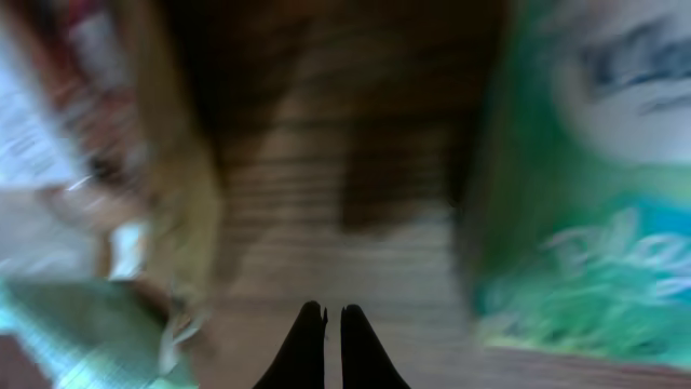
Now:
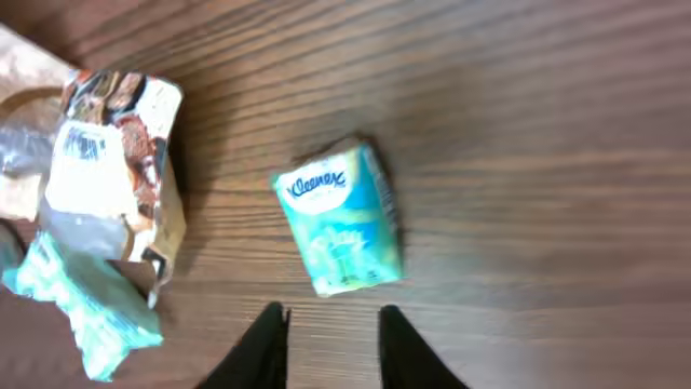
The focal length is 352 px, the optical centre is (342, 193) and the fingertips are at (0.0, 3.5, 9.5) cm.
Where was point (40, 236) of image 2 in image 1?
out of view
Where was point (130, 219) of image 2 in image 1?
[76, 200]
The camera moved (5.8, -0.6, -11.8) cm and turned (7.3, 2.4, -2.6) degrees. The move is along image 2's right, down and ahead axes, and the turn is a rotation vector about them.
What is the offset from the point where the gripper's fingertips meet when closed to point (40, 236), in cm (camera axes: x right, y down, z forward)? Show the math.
Same point in image 1: out of view, so can't triangulate
Depth by eye ≈ 24.1 cm
Right of the camera ≈ -21.0 cm
Down from the camera ≈ 3.0 cm
Offset = (right, down, depth) − fingertips = (-21.0, 3.0, 24.1) − (0.0, 3.5, 9.5) = (-21.0, -0.5, 14.6) cm
Would the fingertips close on that exact spot? no
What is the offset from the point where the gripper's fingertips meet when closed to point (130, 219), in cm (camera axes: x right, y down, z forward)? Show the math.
Same point in image 1: (76, 200)
Lens distortion: small
Without the rotation = (76, 200) rotated by (-7.3, -2.4, 2.6) degrees = (48, 233)
Parallax in x = 48 − 130 = -82 px
Pixels from centre = 48 − 342 = -294 px
Depth = (focal length × move right − pixels from centre × move ahead) ÷ parallax = (352 × 5.8 − (-294) × (-11.8)) ÷ (-82) = (2041.6 − 3469.2) ÷ (-82) = -1427.6 ÷ (-82) = 17.4 cm
Right of the camera = (x − centre x) × depth ÷ focal length = (130 − 342) × 17.4 ÷ 352 = -10.5 cm
Down from the camera = (y − centre y) × depth ÷ focal length = (219 − 193) × 17.4 ÷ 352 = 1.3 cm
Offset = (right, down, depth) − fingertips = (-10.5, 1.3, 17.4) − (0.0, 3.5, 9.5) = (-10.5, -2.2, 7.9) cm
Would the fingertips close on that exact spot? no
